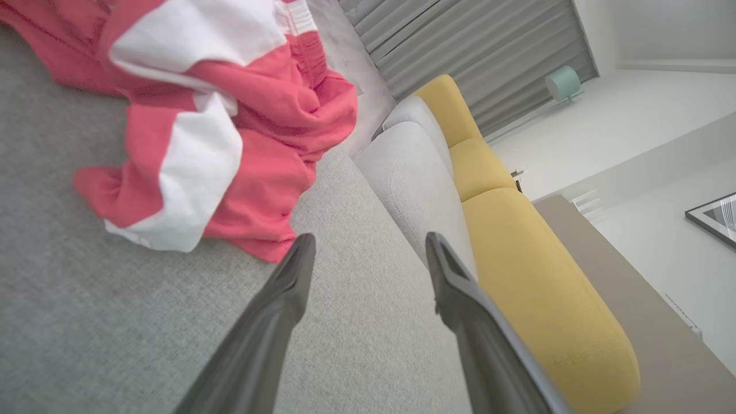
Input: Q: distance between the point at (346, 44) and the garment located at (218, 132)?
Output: around 2788 millimetres
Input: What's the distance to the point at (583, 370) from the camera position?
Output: around 701 millimetres
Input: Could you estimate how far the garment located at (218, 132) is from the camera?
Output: around 121 millimetres
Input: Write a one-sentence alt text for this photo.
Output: A gripper's two dark fingers reach over a grey sofa where a red and white garment lies, with yellow cushions behind.
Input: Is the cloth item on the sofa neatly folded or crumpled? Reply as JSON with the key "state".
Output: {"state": "crumpled"}
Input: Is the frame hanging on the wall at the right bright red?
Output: No, the frame on the wall is black or very dark.
